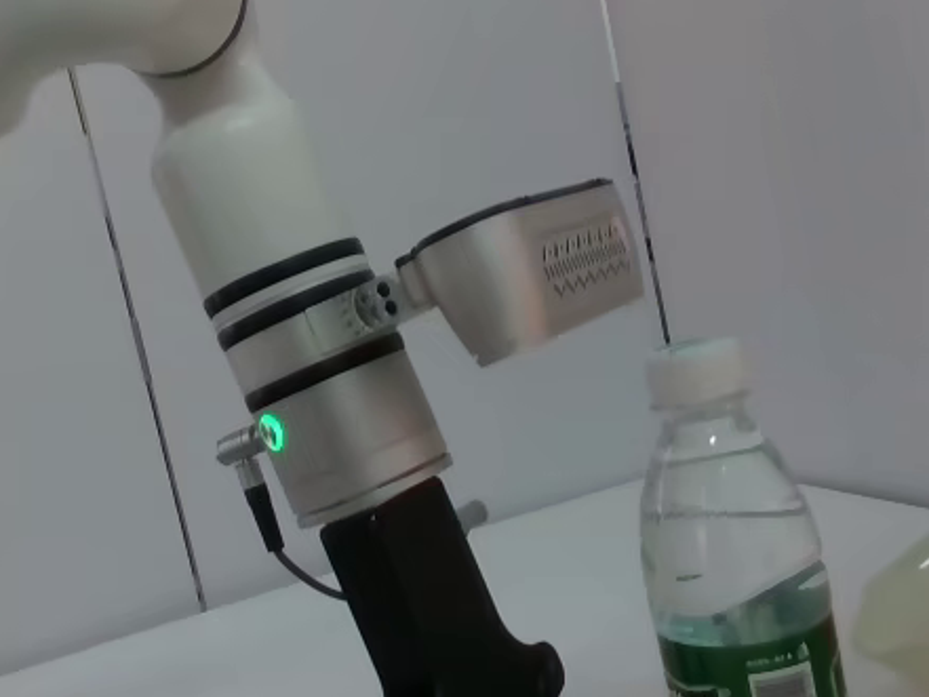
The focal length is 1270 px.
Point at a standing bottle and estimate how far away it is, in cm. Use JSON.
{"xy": [736, 601], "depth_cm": 41.9}
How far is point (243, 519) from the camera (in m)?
0.919
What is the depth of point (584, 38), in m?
0.956
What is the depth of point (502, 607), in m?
0.767
